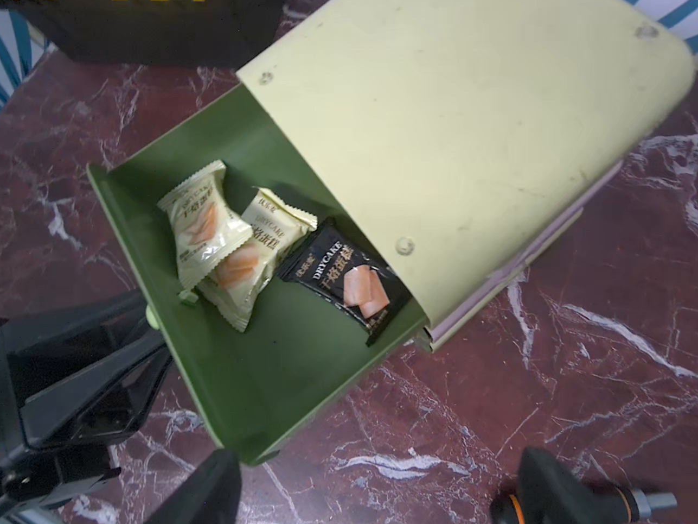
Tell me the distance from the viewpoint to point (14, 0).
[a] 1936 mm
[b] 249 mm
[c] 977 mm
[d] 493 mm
[d] 493 mm
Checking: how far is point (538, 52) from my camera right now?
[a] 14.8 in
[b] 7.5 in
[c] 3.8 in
[b] 7.5 in
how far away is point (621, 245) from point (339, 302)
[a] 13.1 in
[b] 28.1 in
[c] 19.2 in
[a] 13.1 in
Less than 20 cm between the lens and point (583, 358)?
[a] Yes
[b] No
[b] No
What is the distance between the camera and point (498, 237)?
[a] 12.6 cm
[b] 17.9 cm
[b] 17.9 cm
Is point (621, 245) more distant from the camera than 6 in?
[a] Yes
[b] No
[a] Yes
